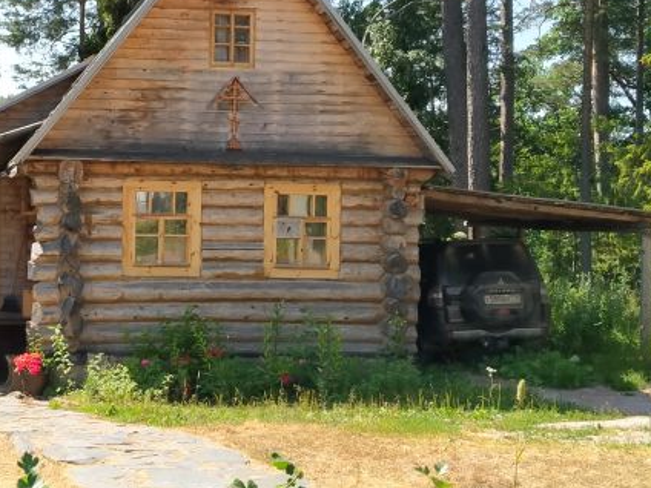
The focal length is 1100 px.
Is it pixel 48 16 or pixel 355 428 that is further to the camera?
pixel 48 16

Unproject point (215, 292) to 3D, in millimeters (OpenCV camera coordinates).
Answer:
(-1622, 706, 16186)

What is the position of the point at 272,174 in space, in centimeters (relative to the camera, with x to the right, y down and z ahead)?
(-80, -104, 1643)

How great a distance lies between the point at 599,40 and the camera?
1290 inches

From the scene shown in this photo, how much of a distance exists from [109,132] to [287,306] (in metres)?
3.67

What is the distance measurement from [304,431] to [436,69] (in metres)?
20.9

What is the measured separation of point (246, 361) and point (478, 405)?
127 inches

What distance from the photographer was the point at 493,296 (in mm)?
17882

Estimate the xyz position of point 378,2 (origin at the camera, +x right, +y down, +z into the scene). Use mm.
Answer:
(1502, -7022, 32126)

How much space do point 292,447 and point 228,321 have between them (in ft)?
19.2

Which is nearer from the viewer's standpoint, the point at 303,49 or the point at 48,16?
the point at 303,49

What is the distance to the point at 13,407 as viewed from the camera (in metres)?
13.3

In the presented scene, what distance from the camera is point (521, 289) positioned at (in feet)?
59.1

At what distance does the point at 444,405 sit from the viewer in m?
13.7

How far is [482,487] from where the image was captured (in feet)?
29.7

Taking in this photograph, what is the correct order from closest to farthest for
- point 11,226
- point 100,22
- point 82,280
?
1. point 82,280
2. point 11,226
3. point 100,22

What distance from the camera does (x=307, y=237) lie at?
16.8 meters

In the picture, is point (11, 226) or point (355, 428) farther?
point (11, 226)

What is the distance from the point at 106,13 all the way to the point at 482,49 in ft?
27.9

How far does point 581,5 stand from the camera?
119 feet

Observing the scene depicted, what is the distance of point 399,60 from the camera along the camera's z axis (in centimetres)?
3052

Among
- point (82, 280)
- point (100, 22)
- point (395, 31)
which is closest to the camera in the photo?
point (82, 280)

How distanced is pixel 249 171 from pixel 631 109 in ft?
87.4
